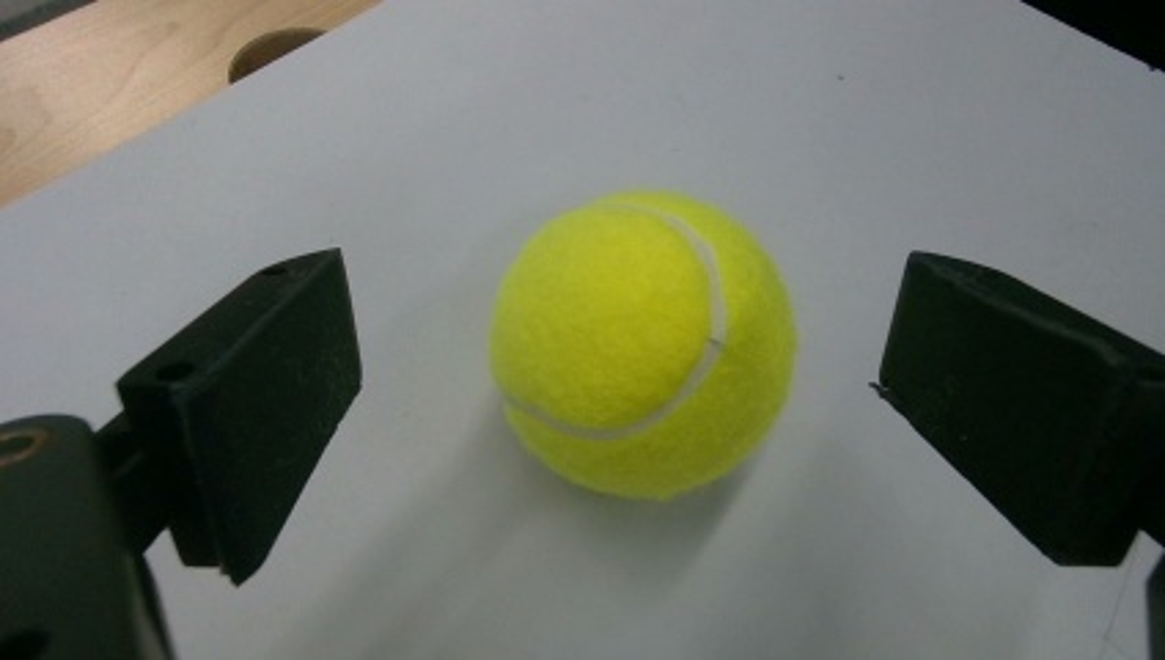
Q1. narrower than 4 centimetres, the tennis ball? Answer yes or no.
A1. No

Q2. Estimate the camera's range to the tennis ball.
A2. Roughly 10.2 centimetres

